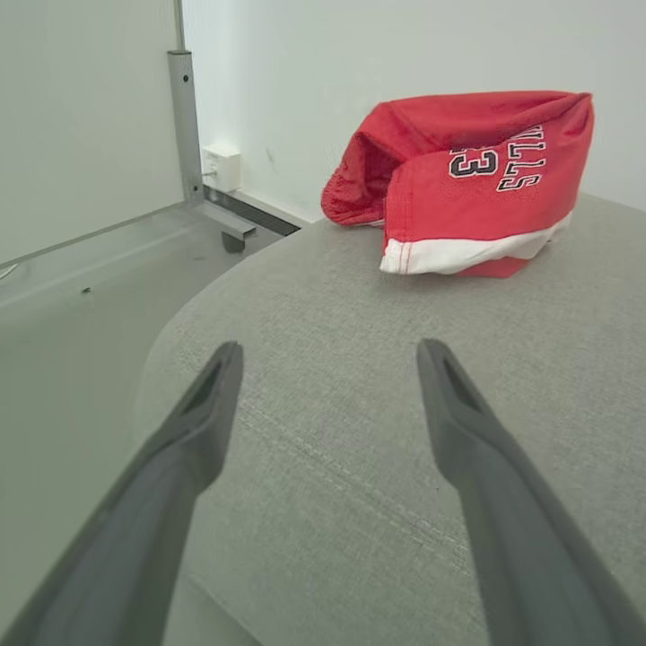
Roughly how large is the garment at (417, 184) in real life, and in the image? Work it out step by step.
True span ≈ 18.0 cm
Edge pixels: (327, 184), (578, 184)
Span in the image = 578 − 327 = 251 px
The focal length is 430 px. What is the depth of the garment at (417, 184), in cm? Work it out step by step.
Depth = focal length × true span / span in the image = 430 × 18.0 / 251 = 30.8 cm
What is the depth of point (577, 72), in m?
0.565
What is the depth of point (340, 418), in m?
0.232
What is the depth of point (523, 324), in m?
0.267
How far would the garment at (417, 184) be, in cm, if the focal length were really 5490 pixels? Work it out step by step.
Depth = focal length × true span / span in the image = 5490 × 18.0 / 251 = 393.7 cm
